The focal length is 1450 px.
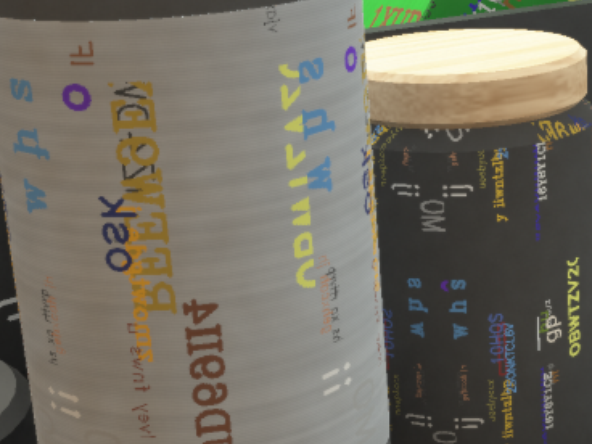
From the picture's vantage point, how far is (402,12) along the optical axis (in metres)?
0.543

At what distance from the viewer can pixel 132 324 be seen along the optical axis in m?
0.321

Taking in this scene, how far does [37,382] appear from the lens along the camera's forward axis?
1.136 ft

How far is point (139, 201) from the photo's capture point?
12.26 inches

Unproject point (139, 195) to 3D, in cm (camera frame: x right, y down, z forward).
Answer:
(-3.3, -0.6, 31.1)

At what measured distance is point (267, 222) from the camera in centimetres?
31.7

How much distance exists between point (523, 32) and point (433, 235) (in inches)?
3.15

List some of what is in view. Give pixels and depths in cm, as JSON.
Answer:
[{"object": "jar", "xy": [488, 254], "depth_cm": 39.1}]

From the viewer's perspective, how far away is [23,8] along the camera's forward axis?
12.16 inches

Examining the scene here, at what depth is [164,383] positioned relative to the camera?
12.73 inches

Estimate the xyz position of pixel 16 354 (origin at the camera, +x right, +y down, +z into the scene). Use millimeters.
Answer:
(-97, 46, 520)

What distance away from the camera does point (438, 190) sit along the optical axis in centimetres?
38.8
